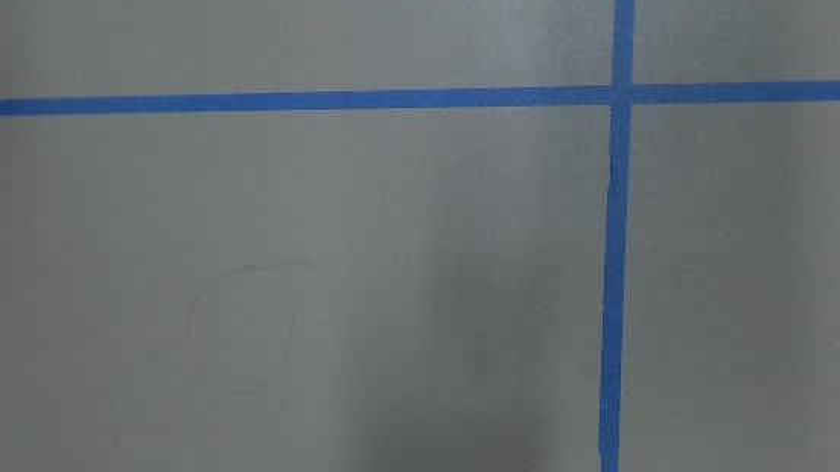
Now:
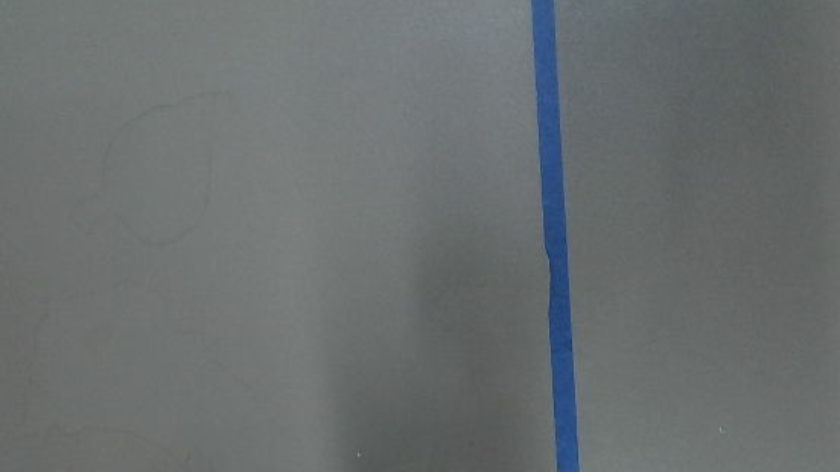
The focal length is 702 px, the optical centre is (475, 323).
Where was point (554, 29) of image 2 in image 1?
[625, 252]
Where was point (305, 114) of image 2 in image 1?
[387, 294]
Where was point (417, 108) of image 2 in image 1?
[493, 304]
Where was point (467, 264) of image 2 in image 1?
[525, 452]
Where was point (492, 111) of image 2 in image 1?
[561, 317]
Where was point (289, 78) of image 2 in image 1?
[377, 259]
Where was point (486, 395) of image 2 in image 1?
out of view
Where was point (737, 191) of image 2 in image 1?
[779, 420]
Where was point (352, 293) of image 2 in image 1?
[413, 464]
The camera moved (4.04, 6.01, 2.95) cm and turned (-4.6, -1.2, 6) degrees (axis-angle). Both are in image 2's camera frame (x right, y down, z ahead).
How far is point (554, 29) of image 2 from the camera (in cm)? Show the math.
Same point in image 1: (625, 252)
Lens distortion: small
Without the rotation = (625, 252) rotated by (4.6, 1.2, -6) degrees = (631, 178)
Disparity in y = 178 - 29 = 149 px
Pixels from centre = 178 - 323 = -145 px
Depth = (focal length * move down - pixels from centre * move ahead) / disparity = (702 * 6.01 - (-145) * 2.95) / 149 = (4219.02 - (-427.75)) / 149 = 4646.77 / 149 = 31.2 cm
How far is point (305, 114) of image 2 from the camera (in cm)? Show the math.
Same point in image 1: (387, 294)
Lens distortion: small
Without the rotation = (387, 294) rotated by (4.6, 1.2, -6) degrees = (396, 246)
Disparity in y = 246 - 114 = 132 px
Pixels from centre = 246 - 323 = -77 px
Depth = (focal length * move down - pixels from centre * move ahead) / disparity = (702 * 6.01 - (-77) * 2.95) / 132 = (4219.02 - (-227.15)) / 132 = 4446.17 / 132 = 33.7 cm
